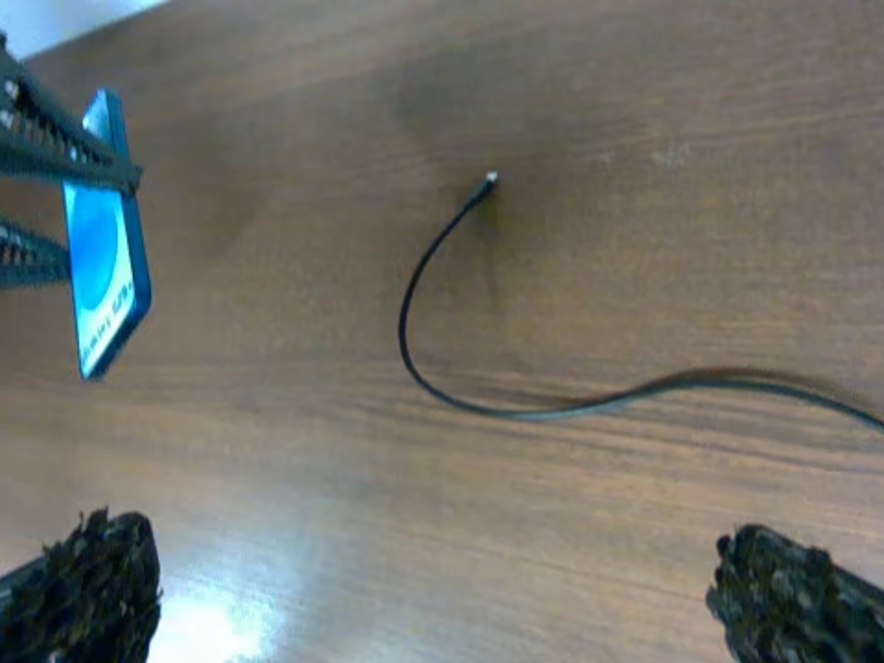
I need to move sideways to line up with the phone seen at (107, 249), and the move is 17.3 cm to the left.
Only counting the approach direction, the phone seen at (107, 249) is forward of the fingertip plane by 21.7 cm.
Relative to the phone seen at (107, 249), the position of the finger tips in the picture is lower.
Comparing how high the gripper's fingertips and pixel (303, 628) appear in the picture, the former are higher.
